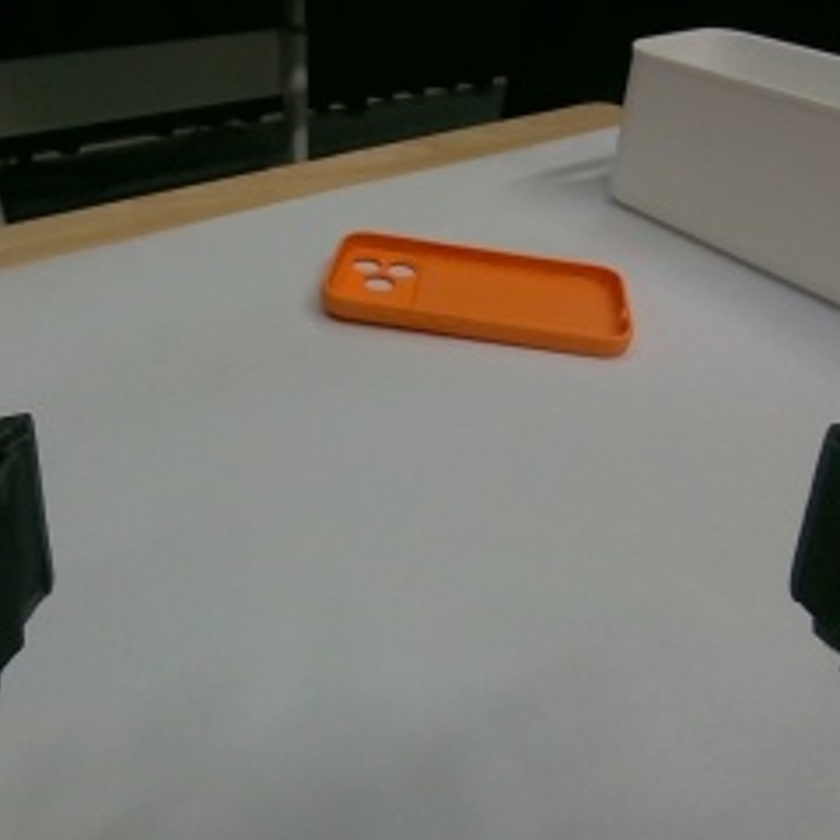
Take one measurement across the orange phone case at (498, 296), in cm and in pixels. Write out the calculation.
Actual size ≈ 15.4 cm
Edges: (329, 272), (627, 315)
Size in pixels = √((627 - 329)² + (315 - 272)²) = 301 px
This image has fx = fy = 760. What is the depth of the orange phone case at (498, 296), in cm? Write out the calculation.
Distance from the camera = focal length · actual size / size in pixels = 760 · 15.4 / 301 = 38.9 cm
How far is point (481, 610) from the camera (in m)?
0.24
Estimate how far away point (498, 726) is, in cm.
21.3
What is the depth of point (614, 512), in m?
0.28
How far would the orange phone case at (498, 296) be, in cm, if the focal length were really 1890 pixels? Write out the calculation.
Distance from the camera = focal length · actual size / size in pixels = 1890 · 15.4 / 301 = 96.7 cm
